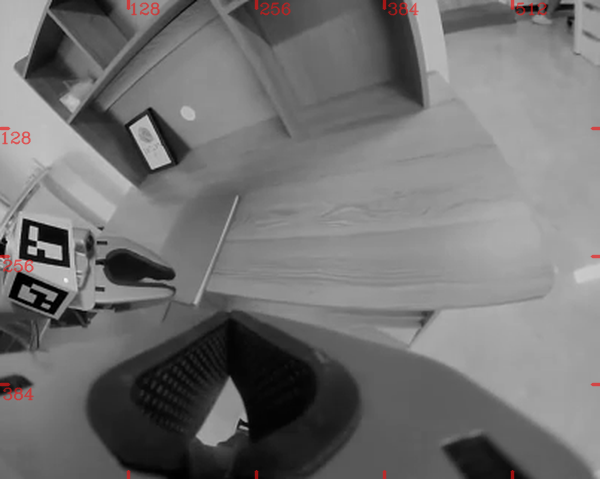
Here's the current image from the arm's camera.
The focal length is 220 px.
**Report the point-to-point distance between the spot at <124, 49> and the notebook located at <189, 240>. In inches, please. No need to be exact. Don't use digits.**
sixteen inches

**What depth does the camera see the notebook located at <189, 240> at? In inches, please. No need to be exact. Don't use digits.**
fifteen inches

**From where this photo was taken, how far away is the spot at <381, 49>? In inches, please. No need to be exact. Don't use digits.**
fourteen inches

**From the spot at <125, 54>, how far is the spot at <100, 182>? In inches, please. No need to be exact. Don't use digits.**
thirty-eight inches

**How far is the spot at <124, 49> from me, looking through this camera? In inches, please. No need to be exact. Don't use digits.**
ten inches

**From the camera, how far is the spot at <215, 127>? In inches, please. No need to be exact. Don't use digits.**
twenty-two inches

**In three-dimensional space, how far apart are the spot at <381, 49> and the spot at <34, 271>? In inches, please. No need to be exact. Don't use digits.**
twenty-five inches

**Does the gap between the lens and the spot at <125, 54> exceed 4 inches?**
yes

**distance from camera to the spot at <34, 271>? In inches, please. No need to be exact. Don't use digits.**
four inches

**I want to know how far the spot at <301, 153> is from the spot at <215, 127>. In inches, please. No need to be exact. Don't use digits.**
thirteen inches

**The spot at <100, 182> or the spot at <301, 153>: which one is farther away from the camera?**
the spot at <100, 182>

